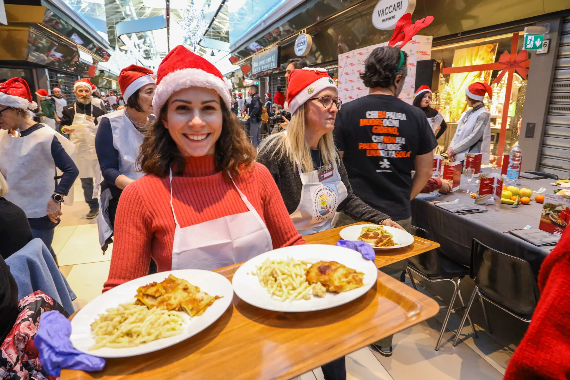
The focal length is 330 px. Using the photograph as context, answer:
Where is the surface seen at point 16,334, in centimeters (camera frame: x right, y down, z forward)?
(-105, 56, 128)

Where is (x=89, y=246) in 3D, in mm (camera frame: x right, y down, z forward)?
(-2738, 787, 4609)

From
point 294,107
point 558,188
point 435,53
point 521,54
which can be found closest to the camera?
point 294,107

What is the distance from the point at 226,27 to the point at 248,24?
702 centimetres

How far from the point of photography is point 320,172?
2.11 metres

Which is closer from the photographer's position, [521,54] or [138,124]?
[138,124]

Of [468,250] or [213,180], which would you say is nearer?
[213,180]

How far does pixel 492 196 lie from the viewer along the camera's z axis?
115 inches

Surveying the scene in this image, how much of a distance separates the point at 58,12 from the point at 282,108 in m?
8.20

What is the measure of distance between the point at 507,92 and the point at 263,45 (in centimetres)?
1108

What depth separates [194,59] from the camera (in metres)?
1.37

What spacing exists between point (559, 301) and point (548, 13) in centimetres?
556

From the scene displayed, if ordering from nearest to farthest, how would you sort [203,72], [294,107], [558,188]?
[203,72] → [294,107] → [558,188]

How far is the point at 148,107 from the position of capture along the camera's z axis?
2.77 metres

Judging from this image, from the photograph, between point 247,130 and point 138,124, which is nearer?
point 138,124

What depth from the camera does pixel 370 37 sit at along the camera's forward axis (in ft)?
24.4

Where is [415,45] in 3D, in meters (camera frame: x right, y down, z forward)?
(1.66, -1.85, 4.21)

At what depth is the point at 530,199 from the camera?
3.16 meters

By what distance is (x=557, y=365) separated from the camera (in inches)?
22.9

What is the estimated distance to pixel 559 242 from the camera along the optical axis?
0.61 metres

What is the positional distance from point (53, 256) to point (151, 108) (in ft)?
5.63

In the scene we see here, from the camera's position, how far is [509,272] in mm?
2131

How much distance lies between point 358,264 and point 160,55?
42.4m
